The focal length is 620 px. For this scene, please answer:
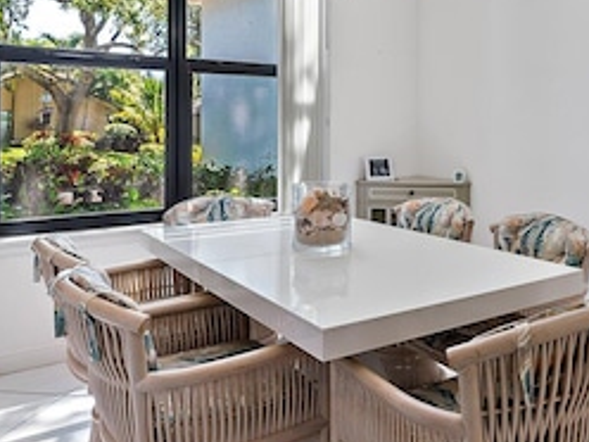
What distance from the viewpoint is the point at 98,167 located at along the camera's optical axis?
12.3 ft

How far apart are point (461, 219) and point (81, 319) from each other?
4.93 ft

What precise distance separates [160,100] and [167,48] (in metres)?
0.31

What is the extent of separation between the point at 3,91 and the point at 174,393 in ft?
7.89

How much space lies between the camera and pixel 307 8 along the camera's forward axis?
3.93m

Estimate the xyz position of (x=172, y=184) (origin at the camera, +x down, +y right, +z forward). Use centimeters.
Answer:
(-25, -67, 390)

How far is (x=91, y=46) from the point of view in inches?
141

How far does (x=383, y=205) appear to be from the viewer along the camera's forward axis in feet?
13.5

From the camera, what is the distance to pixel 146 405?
1.62 metres

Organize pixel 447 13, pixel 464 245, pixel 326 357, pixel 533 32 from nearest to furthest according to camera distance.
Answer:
pixel 326 357, pixel 464 245, pixel 533 32, pixel 447 13

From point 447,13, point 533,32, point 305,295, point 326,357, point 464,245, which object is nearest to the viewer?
point 326,357

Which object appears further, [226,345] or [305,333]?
[226,345]

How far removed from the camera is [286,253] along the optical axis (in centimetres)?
216

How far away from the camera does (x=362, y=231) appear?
257 cm

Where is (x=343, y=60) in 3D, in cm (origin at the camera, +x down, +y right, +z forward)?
(-110, 35, 412)

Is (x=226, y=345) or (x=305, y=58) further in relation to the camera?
(x=305, y=58)

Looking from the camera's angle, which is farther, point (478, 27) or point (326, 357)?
point (478, 27)

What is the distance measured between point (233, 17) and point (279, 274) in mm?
2566

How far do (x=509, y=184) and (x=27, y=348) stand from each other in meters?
2.71

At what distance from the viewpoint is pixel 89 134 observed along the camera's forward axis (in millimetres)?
3691

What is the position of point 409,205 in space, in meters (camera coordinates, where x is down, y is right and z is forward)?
(-0.08, 0.55, 2.85)

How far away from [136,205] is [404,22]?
2.15m

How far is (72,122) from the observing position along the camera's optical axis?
3.64 metres
